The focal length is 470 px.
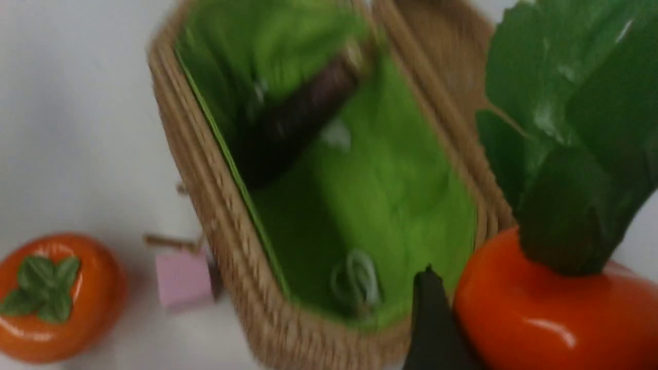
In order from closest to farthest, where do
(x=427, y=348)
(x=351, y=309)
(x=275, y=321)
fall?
(x=427, y=348), (x=275, y=321), (x=351, y=309)

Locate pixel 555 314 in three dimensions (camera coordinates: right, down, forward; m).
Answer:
(0.039, 0.022, 0.085)

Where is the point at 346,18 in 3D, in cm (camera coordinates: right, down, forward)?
(0.6, -12.8, 34.1)

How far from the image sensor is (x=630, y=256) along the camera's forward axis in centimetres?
44.8

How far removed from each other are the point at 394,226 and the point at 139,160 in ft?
0.764

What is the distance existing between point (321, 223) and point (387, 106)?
0.374 ft

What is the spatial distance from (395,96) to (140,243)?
0.780 ft

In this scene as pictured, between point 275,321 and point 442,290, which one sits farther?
point 275,321

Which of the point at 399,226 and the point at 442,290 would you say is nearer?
the point at 442,290

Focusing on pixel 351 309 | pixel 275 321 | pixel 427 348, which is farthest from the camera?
pixel 351 309

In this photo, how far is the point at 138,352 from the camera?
0.350m

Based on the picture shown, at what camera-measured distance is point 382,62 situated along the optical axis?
0.344 m

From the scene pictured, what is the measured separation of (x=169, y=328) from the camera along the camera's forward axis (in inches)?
14.19

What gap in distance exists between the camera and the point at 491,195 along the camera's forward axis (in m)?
0.298

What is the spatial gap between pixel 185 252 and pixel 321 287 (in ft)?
0.359

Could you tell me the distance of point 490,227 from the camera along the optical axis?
0.289 metres

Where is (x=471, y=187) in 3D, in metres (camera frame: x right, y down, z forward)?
(0.086, -0.004, 0.304)

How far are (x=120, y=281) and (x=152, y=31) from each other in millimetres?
277

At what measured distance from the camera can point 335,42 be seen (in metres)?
0.352

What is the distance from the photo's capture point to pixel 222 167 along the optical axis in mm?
285

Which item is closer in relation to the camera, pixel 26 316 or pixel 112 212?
pixel 26 316

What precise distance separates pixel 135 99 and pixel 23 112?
96 mm

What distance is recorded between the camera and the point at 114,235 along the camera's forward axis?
0.385 metres
